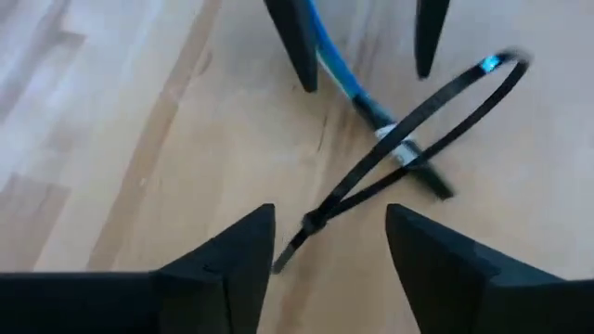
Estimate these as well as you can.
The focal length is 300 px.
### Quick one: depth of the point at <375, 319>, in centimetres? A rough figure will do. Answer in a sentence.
Measured from the camera, the point at <375, 319> is 13 cm away.

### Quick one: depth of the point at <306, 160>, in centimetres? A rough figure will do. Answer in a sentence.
Measured from the camera, the point at <306, 160> is 16 cm away.

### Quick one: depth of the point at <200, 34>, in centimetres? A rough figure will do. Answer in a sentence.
Measured from the camera, the point at <200, 34> is 19 cm away.

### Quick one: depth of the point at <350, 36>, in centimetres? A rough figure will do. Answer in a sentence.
Measured from the camera, the point at <350, 36> is 18 cm away.

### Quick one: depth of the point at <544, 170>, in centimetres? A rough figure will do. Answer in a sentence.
Measured from the camera, the point at <544, 170> is 14 cm away.

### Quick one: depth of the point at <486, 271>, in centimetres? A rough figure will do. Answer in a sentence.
Measured from the camera, the point at <486, 271> is 6 cm away.

